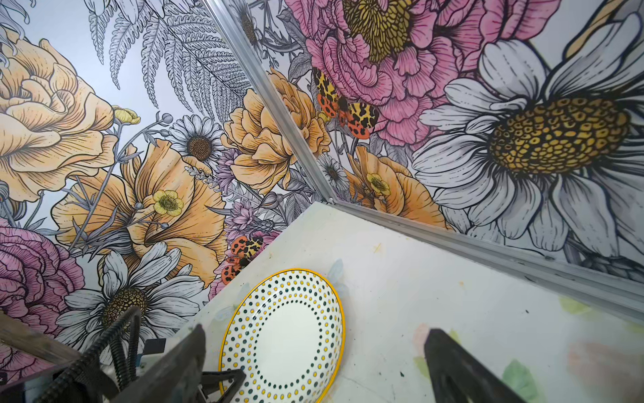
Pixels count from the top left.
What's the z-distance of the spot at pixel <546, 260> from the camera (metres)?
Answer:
Approx. 0.305 metres
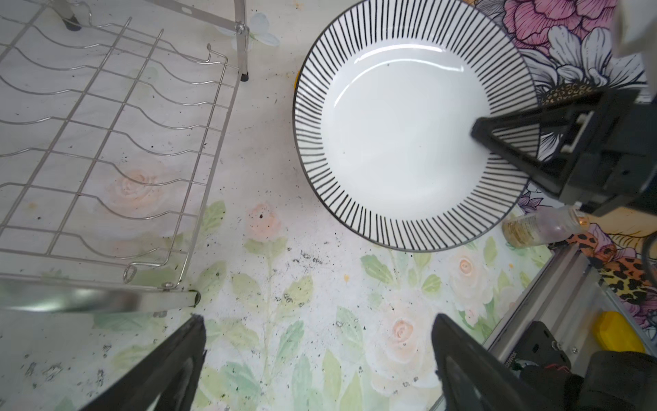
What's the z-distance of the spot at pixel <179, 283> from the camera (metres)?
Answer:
Approx. 0.248 metres
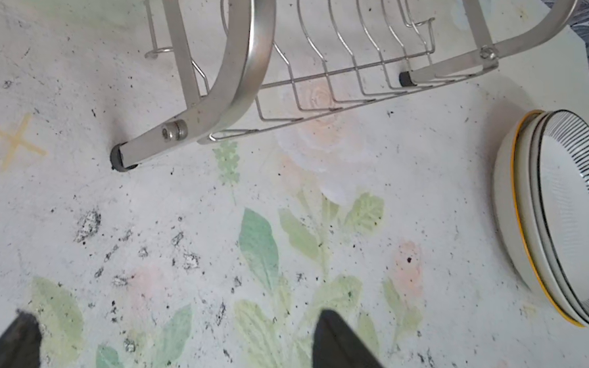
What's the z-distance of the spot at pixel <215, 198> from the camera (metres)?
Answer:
Approx. 0.299 metres
